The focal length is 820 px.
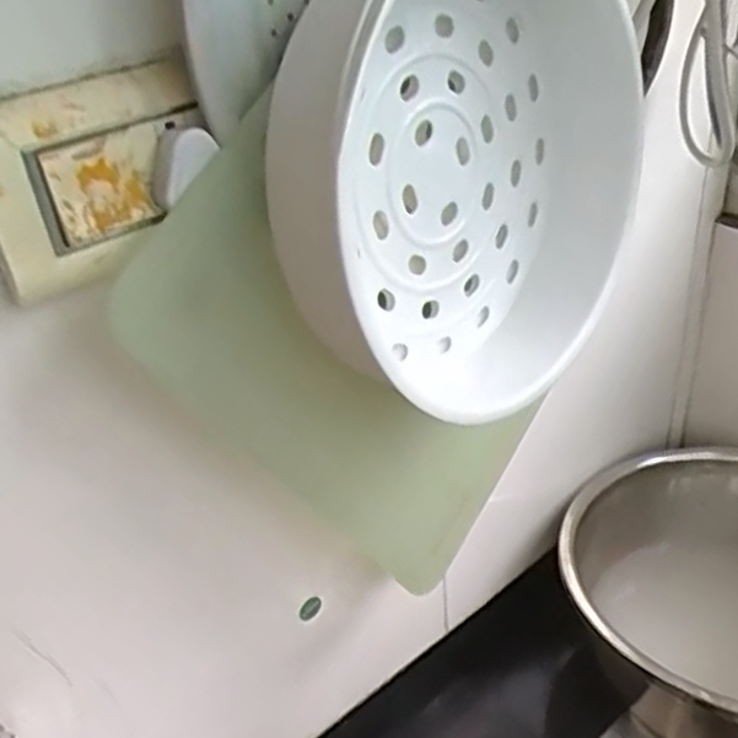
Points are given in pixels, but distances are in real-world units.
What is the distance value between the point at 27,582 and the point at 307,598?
7.27 inches

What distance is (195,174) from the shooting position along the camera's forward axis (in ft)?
1.051

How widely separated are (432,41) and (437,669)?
45.9 cm

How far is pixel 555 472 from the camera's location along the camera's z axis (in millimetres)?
664

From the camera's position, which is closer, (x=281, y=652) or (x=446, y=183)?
(x=446, y=183)

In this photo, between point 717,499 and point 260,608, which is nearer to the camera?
point 260,608

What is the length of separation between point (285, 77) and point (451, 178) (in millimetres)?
109

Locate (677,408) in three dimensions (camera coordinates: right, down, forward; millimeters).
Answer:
(284, 36, 757)

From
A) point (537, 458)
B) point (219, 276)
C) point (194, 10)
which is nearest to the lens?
point (194, 10)

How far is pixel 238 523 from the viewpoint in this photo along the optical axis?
1.530 ft

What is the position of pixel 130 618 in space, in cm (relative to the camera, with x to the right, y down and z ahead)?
(-12.9, 13.5, 44.4)

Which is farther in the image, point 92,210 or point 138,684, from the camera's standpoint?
point 138,684

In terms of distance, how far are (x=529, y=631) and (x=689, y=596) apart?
13.2cm

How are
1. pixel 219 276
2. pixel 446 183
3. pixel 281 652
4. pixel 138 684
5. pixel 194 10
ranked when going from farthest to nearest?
pixel 281 652
pixel 138 684
pixel 446 183
pixel 219 276
pixel 194 10

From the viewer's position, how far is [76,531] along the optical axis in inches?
15.41

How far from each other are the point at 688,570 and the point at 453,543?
0.261 meters

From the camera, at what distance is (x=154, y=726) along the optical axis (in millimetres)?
481

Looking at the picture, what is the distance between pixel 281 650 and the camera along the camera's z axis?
51.8 centimetres

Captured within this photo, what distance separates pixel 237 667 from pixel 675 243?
1.467 ft

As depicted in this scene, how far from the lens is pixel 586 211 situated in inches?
17.74

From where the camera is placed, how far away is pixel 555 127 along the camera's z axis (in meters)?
0.450

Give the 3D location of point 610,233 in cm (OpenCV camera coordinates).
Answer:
(12.9, -7.2, 44.0)

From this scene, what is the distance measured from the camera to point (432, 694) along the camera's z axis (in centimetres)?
63.2
